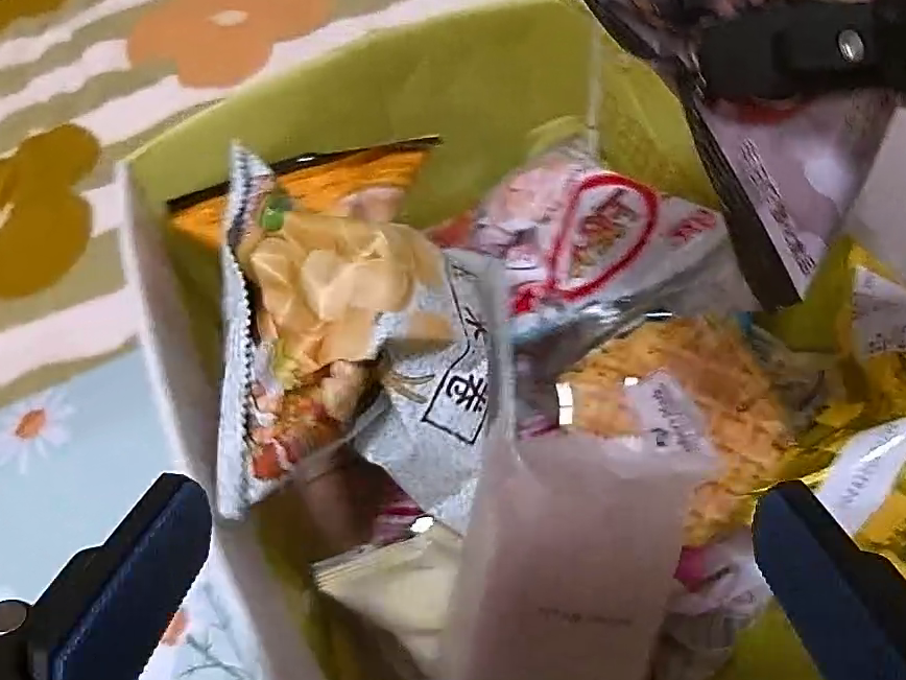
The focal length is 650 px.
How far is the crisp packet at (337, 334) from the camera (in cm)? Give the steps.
True span: about 8.0 cm
Endpoints: (226, 330), (488, 340)
Span in the image = sqrt((488 - 226)^2 + (340 - 330)^2) = 262 px
Distance from the camera = focal length * true span / span in the image = 650 * 8.0 / 262 = 19.8 cm
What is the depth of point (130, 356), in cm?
32.8
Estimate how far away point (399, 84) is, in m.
0.295
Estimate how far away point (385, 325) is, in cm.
17.4
